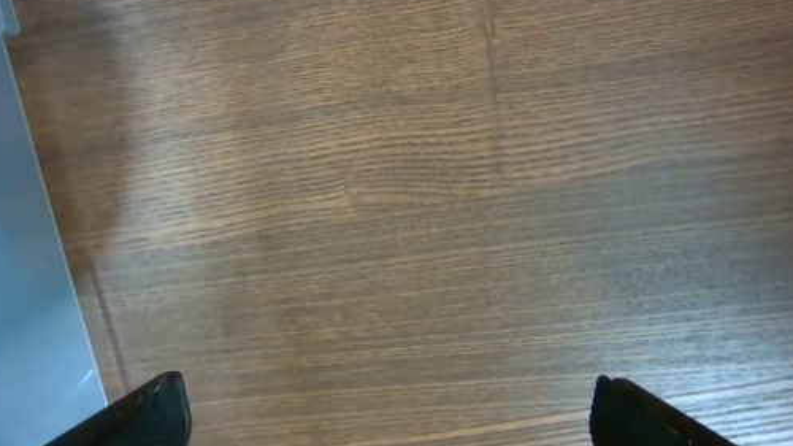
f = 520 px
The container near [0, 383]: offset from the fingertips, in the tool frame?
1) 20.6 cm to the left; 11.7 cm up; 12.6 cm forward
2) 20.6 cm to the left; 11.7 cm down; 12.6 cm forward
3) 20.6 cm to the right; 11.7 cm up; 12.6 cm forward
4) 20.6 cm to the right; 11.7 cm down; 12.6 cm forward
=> 2)
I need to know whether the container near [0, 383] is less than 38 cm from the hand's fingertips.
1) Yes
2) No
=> 1)
